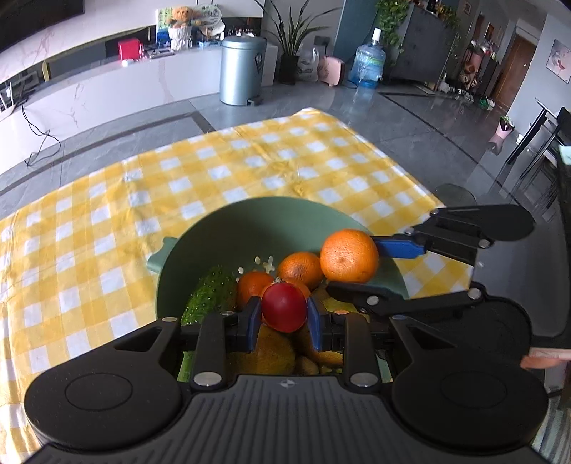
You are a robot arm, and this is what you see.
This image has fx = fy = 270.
Q1. Give the 3D distance separating the green bowl at (x=249, y=221) and the bumpy green cucumber at (x=208, y=294).
A1. 3.6 in.

Q2. From where the camera is, is the bumpy green cucumber at (x=208, y=294) the more distant one compared to the red tomato at (x=284, y=307)? (yes/no)
A2. Yes.

Q3. How far away from the viewer does the yellow checked tablecloth at (x=107, y=221) sit?
A3. 11.5 in.

Q4. How far is the green bowl at (x=249, y=221) from where the picture was taken?
A4. 9.8 in.

Q5. Order the silver bin at (x=243, y=70) and the surface at (x=493, y=186) by distance to the camera: which is closest?
A5. The silver bin at (x=243, y=70).

